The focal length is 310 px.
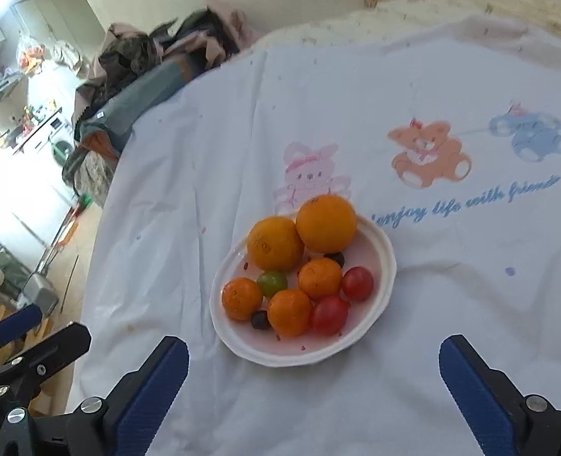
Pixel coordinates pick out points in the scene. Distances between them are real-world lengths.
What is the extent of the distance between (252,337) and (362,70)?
57.4cm

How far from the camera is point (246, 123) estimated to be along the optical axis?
579 millimetres

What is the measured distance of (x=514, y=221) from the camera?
0.832ft

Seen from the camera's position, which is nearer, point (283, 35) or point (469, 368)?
point (469, 368)

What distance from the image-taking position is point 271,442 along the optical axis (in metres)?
0.220

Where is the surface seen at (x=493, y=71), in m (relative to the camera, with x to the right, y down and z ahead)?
(0.387, -0.308, 0.437)

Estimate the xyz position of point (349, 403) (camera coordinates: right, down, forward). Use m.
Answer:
(0.053, 0.140, 0.219)

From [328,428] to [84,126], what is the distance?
61.3cm

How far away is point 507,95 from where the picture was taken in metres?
0.378

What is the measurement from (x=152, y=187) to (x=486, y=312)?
0.533 m

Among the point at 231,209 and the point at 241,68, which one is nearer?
the point at 231,209

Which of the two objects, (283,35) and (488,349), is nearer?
(488,349)

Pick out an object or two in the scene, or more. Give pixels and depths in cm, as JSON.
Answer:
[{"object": "bed", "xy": [479, 319], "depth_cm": 21.4}]

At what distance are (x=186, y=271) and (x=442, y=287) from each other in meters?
0.301

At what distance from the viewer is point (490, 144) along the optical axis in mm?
332

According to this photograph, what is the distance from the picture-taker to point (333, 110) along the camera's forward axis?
521 millimetres

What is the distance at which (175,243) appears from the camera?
1.410 feet

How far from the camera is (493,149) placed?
12.71 inches
